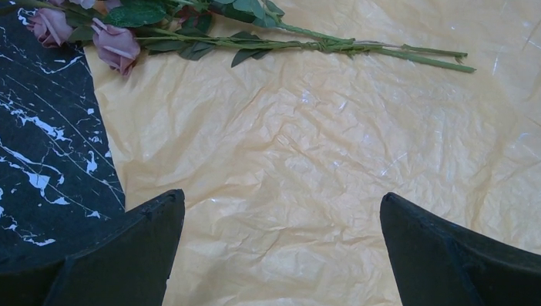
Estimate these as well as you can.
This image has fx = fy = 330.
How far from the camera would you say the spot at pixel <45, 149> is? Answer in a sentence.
The distance between the camera and the spot at pixel <45, 149> comes out to 32.8 centimetres.
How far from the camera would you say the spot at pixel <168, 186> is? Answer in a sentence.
The distance between the camera and the spot at pixel <168, 186> comes out to 31.5 centimetres.
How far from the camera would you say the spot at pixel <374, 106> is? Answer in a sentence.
The distance between the camera and the spot at pixel <374, 106> comes out to 35.3 centimetres.
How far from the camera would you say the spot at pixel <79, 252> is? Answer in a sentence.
The distance between the camera and the spot at pixel <79, 252> comes out to 8.1 centimetres.
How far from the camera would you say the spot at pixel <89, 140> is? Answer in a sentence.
The distance between the camera and the spot at pixel <89, 140> comes out to 33.2 centimetres.
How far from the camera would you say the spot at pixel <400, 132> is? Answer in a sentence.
The distance between the camera and the spot at pixel <400, 132> comes out to 34.8 centimetres.
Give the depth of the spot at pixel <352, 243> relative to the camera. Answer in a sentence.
Seen from the camera, the spot at pixel <352, 243> lies at a depth of 31.6 centimetres.
